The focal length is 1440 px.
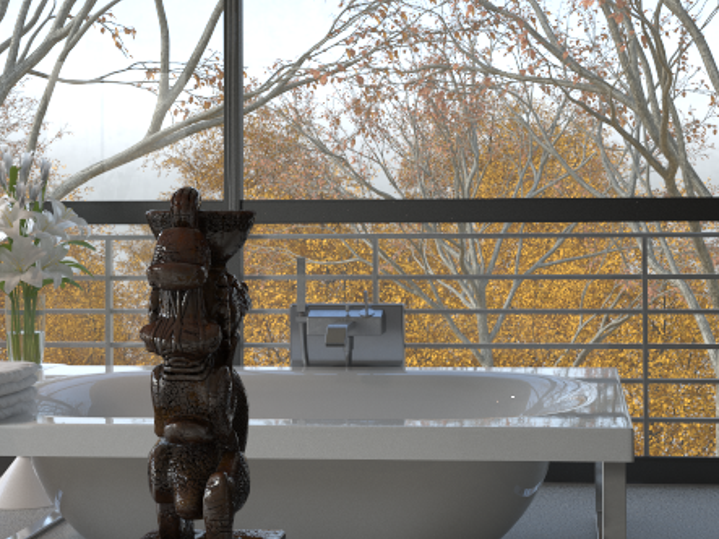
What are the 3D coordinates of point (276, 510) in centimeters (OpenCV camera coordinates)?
(-22, 65, 397)

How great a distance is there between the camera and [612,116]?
646 inches

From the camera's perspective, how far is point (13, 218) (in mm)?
5206

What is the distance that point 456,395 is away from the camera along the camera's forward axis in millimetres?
4741

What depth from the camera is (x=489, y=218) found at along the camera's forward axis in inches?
216

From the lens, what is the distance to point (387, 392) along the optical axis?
4.78 m

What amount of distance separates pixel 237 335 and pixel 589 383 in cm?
329

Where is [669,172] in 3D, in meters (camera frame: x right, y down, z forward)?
(3.80, -1.18, 17.43)

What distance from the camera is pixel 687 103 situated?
23.4ft

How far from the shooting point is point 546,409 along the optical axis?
4477 mm

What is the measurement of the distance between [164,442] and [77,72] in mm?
6696

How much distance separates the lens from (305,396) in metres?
4.82

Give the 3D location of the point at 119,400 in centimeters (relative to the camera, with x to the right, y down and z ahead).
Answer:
(-79, 43, 482)

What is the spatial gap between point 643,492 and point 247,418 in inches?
167

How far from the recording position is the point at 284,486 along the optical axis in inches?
155
